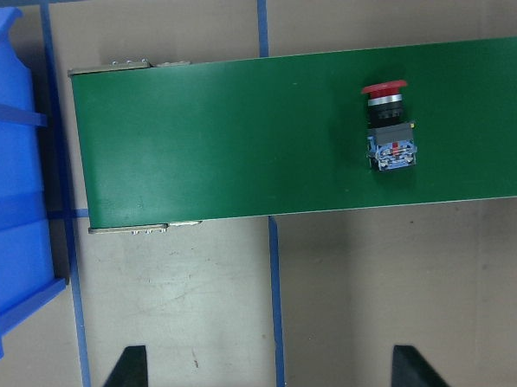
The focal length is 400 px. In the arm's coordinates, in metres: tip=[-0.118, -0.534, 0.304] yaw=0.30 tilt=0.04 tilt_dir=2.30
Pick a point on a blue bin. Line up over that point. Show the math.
Blue bin: pixel (9, 272)
Going straight down, the gripper lands at: (259, 237)
Gap right in the image ~ -0.241 m
Gap up in the image ~ -0.015 m
Image right, in the arm's axes = (cos(yaw), sin(yaw)) = (cos(0.30), sin(0.30)) = (0.955, 0.296)
Image up, in the arm's axes = (-sin(yaw), cos(yaw)) = (-0.296, 0.955)
Move = gap right * image right + gap up * image up = -0.241 * (0.955, 0.296) + (-0.015) * (-0.296, 0.955) = (-0.226, -0.086) m
New position = tip + move = (-0.118, -0.534) + (-0.226, -0.086) = (-0.344, -0.620) m
Length of the move = sqrt((-0.226)**2 + (-0.086)**2) = 0.242 m
Lined up before moving (within 0.02 m)? 0.242 >= 0.02, so no
